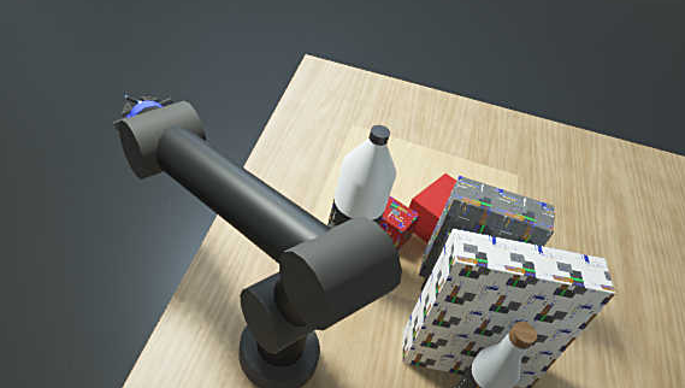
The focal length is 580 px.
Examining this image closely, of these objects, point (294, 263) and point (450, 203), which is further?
point (450, 203)

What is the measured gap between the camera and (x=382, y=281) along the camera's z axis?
0.664m

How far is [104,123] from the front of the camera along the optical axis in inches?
98.64

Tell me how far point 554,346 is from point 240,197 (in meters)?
0.514

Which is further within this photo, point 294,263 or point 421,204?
point 421,204

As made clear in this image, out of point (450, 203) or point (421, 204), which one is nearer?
point (450, 203)

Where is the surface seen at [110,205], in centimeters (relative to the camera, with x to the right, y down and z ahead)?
(-91.1, 4.7, 219.8)

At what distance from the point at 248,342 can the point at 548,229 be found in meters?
0.500

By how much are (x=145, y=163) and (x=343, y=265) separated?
1.230ft

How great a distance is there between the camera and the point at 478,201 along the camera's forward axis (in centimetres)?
96.7

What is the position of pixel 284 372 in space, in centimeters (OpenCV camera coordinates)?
(-8.9, 27.0, 88.8)

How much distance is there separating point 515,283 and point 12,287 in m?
1.736

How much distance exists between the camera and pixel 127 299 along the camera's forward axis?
6.360 feet

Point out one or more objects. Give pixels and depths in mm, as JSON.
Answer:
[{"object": "box", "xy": [501, 297], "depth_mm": 829}, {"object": "bottle", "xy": [490, 377], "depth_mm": 829}]

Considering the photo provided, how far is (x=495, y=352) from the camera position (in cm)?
82.3

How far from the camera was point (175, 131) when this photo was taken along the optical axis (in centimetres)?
84.4

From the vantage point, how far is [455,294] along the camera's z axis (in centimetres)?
83.5

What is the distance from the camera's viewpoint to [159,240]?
213.1 cm
